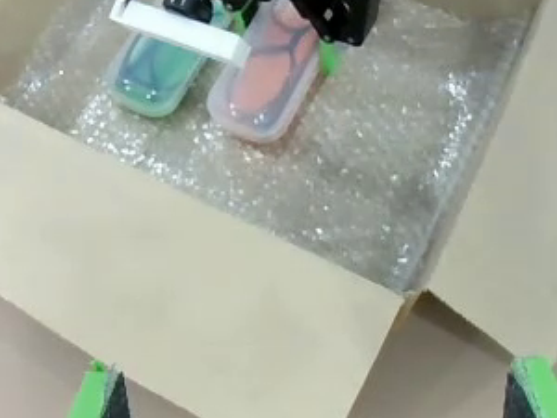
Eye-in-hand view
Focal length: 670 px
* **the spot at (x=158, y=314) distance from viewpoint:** 0.401 metres.
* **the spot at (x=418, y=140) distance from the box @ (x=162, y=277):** 0.212 metres.
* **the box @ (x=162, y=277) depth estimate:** 0.395 metres.
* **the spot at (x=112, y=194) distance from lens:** 0.396 metres.
